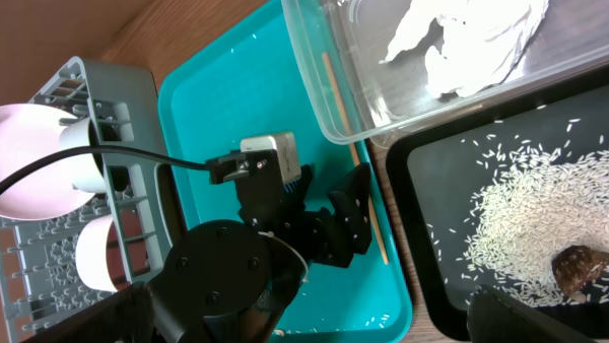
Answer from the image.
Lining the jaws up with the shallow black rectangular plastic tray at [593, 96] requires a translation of 22 centimeters right and 2 centimeters up.
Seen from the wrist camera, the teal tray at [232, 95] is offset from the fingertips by 11 centimeters left.
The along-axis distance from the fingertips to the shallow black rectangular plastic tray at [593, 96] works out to 19 centimeters.
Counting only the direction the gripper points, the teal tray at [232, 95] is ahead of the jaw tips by 38 centimeters.
